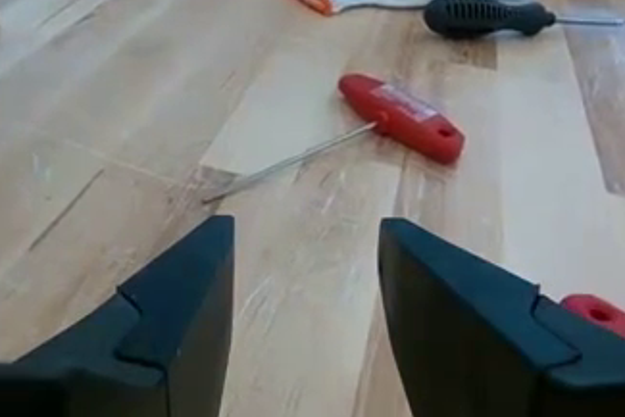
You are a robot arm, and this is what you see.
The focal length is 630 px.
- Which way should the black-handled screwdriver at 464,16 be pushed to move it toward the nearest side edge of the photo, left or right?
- right
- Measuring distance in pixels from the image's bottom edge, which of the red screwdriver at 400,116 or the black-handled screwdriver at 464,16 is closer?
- the red screwdriver
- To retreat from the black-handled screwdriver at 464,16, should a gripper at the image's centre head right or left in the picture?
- left
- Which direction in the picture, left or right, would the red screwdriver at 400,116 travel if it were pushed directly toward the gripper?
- left
